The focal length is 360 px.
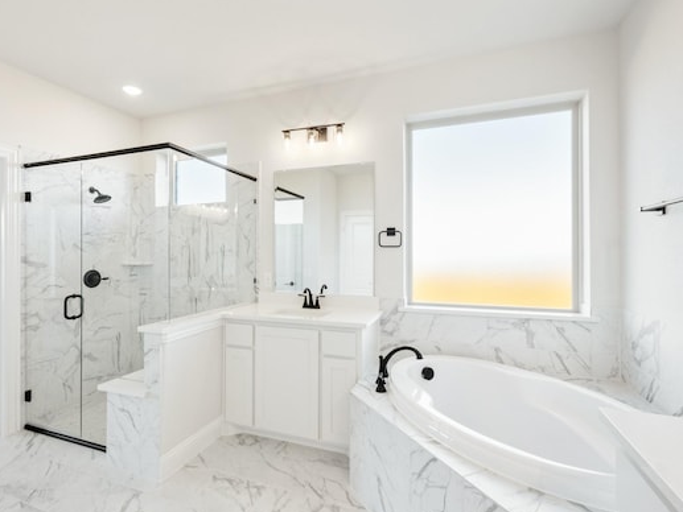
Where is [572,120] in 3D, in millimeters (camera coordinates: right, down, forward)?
(1596, -942, 2556)

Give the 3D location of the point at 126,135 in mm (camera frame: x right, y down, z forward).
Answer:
(-2129, -1195, 3403)

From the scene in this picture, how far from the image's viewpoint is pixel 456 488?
1.34 metres

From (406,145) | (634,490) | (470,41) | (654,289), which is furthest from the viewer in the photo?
(406,145)

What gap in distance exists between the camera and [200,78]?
9.09 ft

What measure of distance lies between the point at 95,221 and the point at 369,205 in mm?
2238

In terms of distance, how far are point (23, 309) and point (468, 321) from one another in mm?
3265

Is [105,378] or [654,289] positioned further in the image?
[105,378]

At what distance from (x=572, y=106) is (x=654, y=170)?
83cm

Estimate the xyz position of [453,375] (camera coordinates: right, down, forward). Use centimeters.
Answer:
(72, 77, 237)

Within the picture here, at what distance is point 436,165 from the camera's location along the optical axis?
2.82 meters

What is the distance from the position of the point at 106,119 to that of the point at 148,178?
116 cm

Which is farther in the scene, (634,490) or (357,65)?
(357,65)

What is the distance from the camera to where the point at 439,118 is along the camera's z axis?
2.78 metres

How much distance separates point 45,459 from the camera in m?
2.18

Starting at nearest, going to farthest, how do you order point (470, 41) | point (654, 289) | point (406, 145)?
point (654, 289) → point (470, 41) → point (406, 145)

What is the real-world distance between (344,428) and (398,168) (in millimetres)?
1864

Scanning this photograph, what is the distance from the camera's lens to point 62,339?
2.70m

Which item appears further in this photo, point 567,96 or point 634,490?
point 567,96

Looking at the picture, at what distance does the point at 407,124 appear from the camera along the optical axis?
2855 mm

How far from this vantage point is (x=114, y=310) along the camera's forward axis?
2.92 m

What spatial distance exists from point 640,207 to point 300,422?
7.81 ft

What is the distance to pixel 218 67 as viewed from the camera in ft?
8.64
